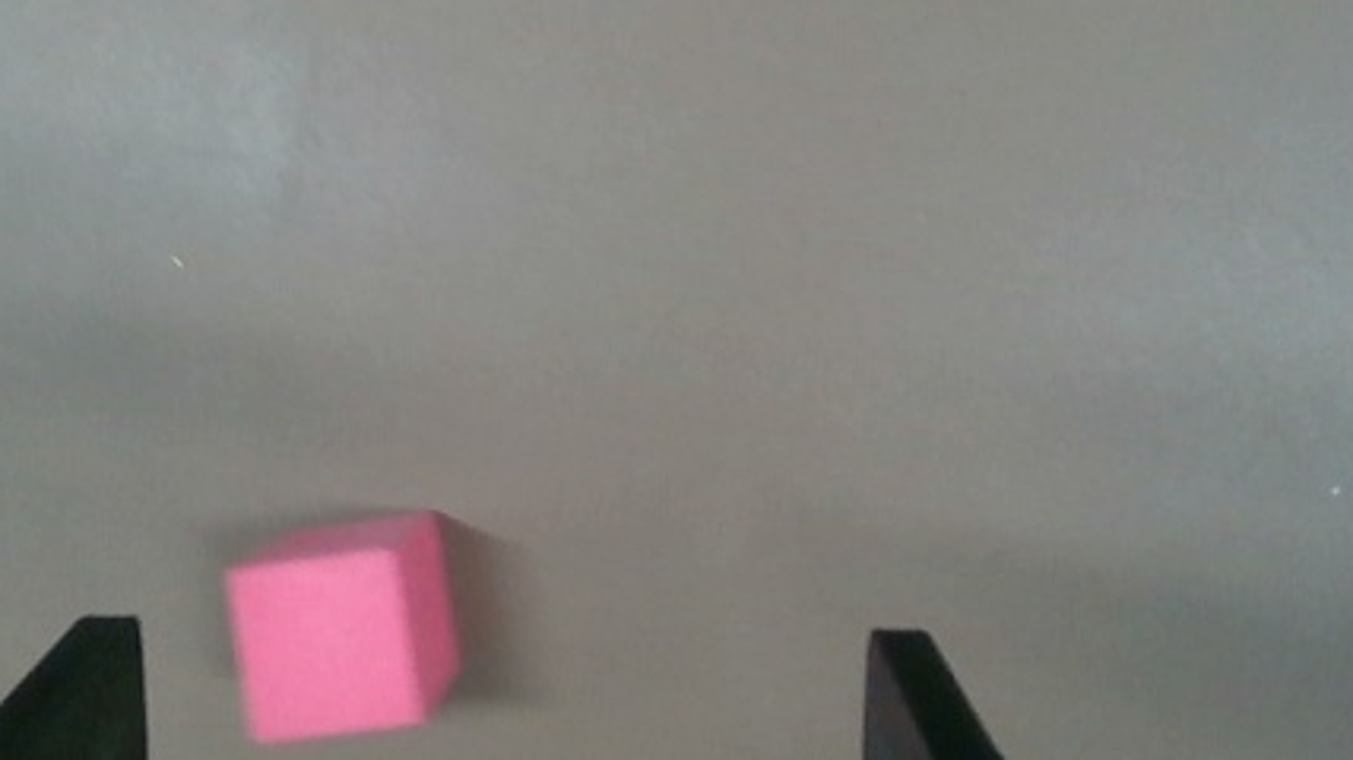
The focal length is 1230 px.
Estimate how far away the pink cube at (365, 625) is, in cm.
42.3
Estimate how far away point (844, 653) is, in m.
0.45
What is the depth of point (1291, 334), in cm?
43.3
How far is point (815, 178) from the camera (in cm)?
45.3
